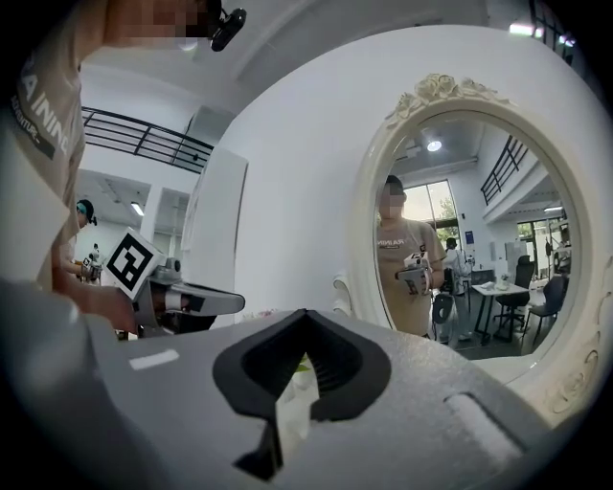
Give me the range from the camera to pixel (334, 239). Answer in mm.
approx. 364 mm
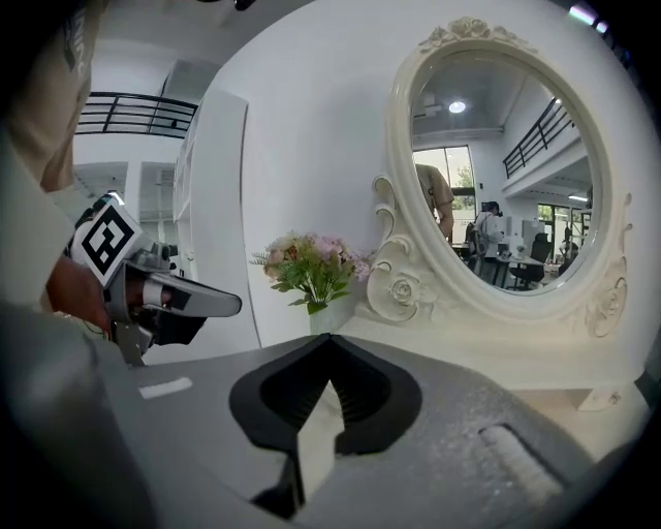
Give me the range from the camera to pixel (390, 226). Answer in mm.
approx. 296 mm
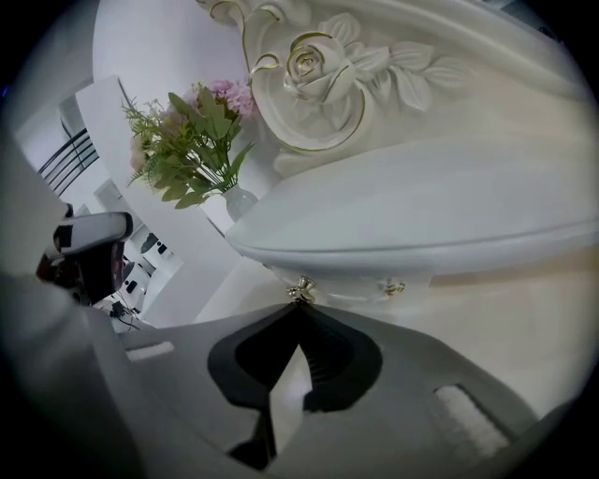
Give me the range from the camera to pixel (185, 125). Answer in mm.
approx. 127 mm
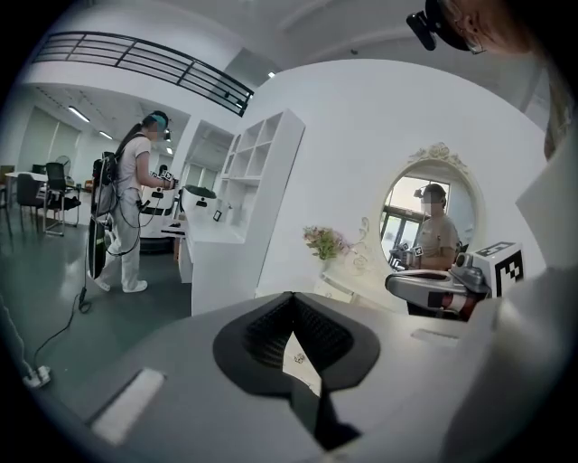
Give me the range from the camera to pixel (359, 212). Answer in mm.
approx. 698 mm
